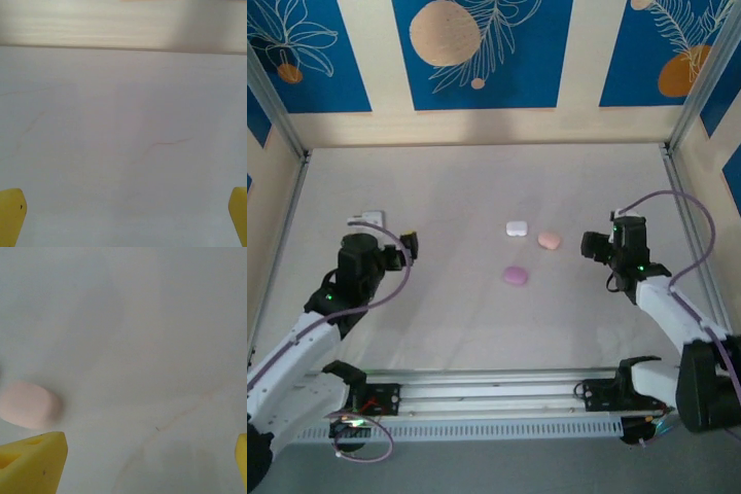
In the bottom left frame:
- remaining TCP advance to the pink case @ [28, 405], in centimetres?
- 8.5 cm
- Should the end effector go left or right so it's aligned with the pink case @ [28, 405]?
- left
